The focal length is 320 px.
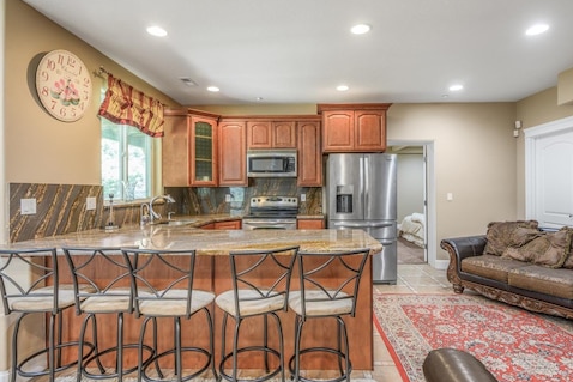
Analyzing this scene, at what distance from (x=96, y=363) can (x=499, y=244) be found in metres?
4.24

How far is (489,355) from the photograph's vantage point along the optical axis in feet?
7.89

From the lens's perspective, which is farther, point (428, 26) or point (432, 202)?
point (432, 202)

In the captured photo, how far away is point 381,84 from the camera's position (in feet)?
13.1

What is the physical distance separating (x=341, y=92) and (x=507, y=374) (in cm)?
353

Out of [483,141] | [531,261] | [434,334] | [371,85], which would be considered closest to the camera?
[434,334]

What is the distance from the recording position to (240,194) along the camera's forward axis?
5173 millimetres

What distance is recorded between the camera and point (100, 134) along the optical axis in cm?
313

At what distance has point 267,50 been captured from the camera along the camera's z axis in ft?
10.1

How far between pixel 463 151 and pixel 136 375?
498 cm

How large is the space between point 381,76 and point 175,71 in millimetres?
2341

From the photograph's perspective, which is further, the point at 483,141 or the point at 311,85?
the point at 483,141

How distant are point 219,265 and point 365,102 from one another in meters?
3.52

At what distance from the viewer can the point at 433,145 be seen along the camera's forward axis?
4934 millimetres

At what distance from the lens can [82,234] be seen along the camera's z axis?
2.69m

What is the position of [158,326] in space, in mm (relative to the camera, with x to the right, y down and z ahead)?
(-905, 971, 2381)

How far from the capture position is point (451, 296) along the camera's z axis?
3724 mm

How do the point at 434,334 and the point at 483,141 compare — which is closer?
the point at 434,334

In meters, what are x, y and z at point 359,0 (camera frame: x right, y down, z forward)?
(0.51, -1.32, 2.20)

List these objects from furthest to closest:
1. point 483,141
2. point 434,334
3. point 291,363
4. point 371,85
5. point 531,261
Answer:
point 483,141
point 371,85
point 531,261
point 434,334
point 291,363

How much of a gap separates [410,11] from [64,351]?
3.54m

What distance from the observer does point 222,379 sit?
2204mm

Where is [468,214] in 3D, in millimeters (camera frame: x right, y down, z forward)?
(2860, 374, 4885)
